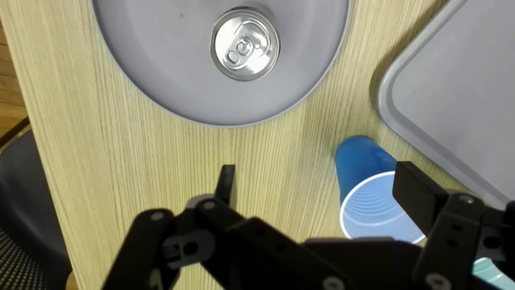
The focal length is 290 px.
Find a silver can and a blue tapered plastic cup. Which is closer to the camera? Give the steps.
Silver can: at (246, 42), depth ≈ 22.5 cm
Blue tapered plastic cup: at (374, 216), depth ≈ 32.8 cm
Comparison: 22.5 < 32.8
Answer: silver can
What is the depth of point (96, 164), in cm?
41.2
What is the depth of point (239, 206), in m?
0.430
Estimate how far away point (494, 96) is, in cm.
33.8
